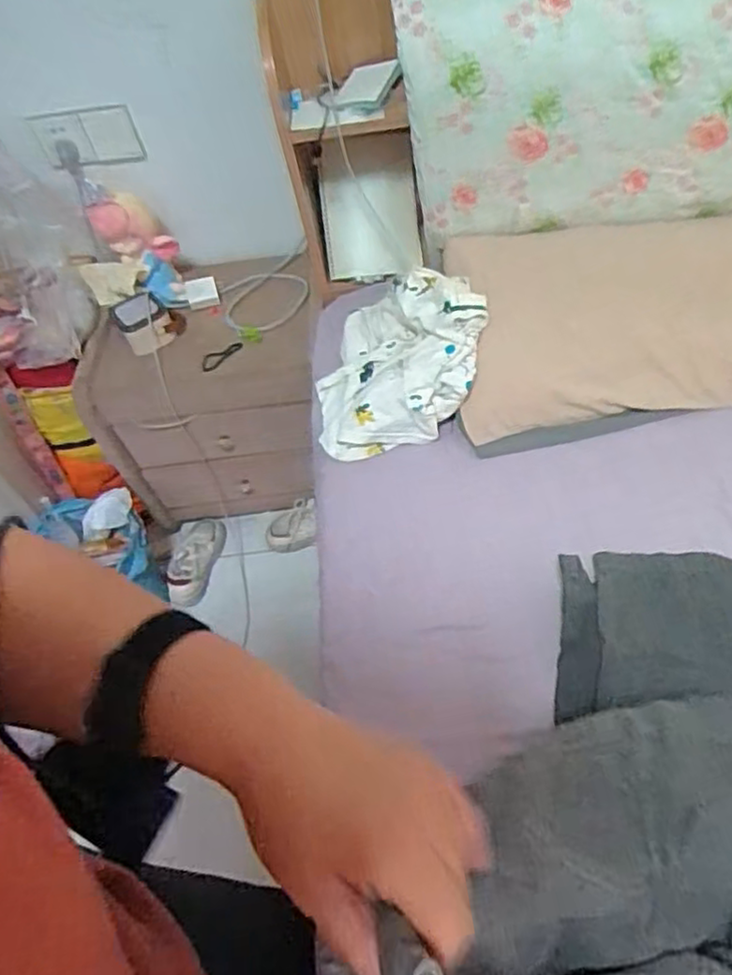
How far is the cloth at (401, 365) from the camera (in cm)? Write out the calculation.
Edges: (432, 269), (341, 461)
Real size: about 33.0 cm
Size in pixels = sqrt((432 - 341)^2 + (461 - 269)^2) = 212 px
Focal length: about 680 px
Depth = focal length * real size / size in pixels = 680 * 33.0 / 212 = 105.8 cm
